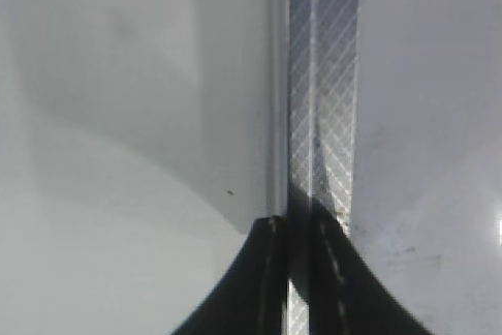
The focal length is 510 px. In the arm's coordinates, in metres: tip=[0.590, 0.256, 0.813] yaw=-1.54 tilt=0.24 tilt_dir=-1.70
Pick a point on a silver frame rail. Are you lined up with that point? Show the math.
Silver frame rail: at (323, 46)
Going straight down, the gripper lands at: (283, 231)
Offset right in the image ~ 0.010 m
Offset up in the image ~ 0.050 m
Image right, in the arm's axes = (cos(yaw), sin(yaw)) = (cos(-1.54), sin(-1.54)) = (0.031, -1.000)
Image up, in the arm's axes = (-sin(yaw), cos(yaw)) = (1.000, 0.031)
Move = offset right * image right + offset up * image up = 0.010 * (0.031, -1.000) + 0.050 * (1.000, 0.031) = (0.050, -0.008) m
Goal = tip + move = (0.590, 0.256) + (0.050, -0.008) = (0.640, 0.248) m
Distance to move = sqrt(0.050**2 + (-0.008)**2) = 0.051 m
Lined up (within 0.02 m)? 0.051 >= 0.02, so no
